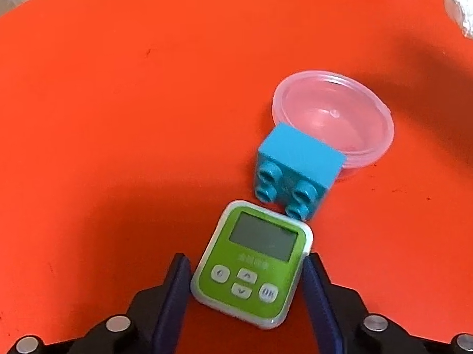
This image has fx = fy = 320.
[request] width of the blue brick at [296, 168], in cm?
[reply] About 3.1cm
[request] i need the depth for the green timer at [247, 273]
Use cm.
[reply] About 12.0cm
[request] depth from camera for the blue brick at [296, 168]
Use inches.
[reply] About 4.7in
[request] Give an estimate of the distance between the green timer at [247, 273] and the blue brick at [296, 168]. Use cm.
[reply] About 4.4cm
